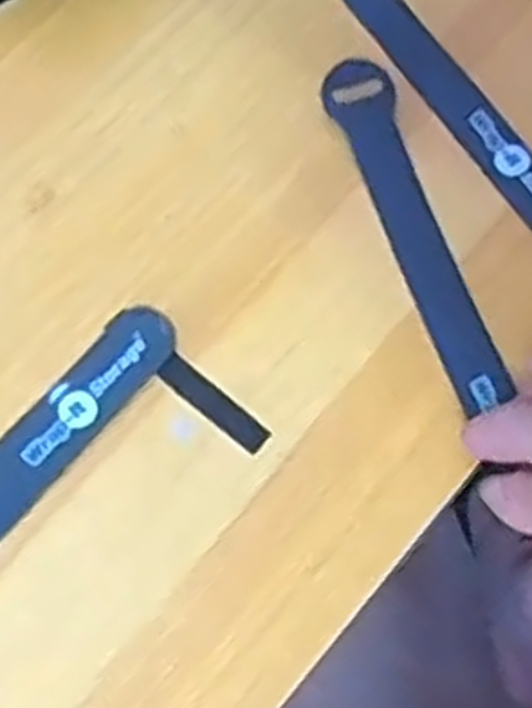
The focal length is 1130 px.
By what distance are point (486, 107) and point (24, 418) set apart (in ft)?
0.669

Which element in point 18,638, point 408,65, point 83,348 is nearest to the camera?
point 18,638

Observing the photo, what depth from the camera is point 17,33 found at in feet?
1.493

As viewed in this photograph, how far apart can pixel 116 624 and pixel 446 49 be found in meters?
0.248

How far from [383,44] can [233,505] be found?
7.51 inches

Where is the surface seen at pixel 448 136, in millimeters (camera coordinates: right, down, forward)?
(68, -81, 425)

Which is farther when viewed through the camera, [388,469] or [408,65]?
[408,65]

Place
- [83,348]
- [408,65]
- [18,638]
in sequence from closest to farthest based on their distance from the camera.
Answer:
[18,638] → [83,348] → [408,65]

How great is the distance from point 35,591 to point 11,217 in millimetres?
138

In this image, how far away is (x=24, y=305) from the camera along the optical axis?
405 millimetres

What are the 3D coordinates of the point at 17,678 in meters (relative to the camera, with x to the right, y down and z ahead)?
(-0.078, 0.103, 0.359)

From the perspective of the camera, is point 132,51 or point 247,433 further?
point 132,51

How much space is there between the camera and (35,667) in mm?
360

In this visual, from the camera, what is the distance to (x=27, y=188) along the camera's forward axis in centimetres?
42.6

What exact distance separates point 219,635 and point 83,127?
7.72 inches

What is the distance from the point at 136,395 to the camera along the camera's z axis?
1.290 ft

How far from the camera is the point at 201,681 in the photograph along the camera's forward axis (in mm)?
361

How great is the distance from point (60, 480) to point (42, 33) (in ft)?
0.599

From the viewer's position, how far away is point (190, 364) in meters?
0.398

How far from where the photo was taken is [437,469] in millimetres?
373

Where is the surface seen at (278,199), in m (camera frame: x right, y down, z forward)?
(0.005, -0.057, 0.419)

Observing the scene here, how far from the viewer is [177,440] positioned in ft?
1.267
